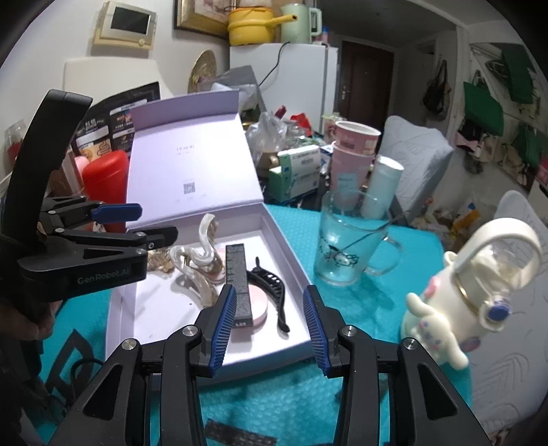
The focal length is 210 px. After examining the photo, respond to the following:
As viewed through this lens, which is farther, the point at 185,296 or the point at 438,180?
the point at 438,180

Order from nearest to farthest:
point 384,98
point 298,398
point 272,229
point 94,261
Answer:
point 94,261, point 298,398, point 272,229, point 384,98

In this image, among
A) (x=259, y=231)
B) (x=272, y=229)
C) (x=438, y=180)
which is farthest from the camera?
(x=438, y=180)

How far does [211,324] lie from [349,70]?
12.938 ft

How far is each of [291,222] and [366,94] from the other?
12.197ft

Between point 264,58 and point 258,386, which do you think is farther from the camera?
point 264,58

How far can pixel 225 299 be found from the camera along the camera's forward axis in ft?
0.34

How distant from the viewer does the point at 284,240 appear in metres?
0.26

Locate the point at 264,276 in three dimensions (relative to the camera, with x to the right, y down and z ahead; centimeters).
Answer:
(-0.6, 5.2, 26.1)

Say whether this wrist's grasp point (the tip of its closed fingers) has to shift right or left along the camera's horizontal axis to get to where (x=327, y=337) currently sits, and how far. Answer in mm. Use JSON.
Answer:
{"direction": "right", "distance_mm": 22}

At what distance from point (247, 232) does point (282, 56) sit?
2.865ft

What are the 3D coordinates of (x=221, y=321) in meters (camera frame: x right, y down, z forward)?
(-0.022, 0.039, 0.088)

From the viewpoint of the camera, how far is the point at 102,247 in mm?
94

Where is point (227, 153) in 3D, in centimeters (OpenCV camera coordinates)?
(-7.4, -14.1, 34.3)

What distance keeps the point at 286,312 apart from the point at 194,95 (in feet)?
1.33

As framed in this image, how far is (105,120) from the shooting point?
29.0cm

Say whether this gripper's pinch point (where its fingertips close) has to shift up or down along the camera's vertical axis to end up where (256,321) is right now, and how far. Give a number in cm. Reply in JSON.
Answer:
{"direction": "down", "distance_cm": 6.0}

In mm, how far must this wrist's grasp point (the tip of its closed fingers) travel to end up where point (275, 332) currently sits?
120

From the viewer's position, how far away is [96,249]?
0.09 metres

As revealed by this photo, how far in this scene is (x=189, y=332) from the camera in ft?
0.25

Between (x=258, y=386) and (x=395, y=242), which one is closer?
(x=258, y=386)

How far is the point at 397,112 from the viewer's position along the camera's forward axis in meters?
2.40

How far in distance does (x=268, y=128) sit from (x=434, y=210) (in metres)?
1.87

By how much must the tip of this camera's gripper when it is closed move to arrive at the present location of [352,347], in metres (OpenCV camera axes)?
(0.031, 0.007, -0.061)

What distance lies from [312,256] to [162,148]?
322mm

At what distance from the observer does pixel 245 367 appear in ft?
0.53

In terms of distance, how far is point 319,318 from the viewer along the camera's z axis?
88 millimetres
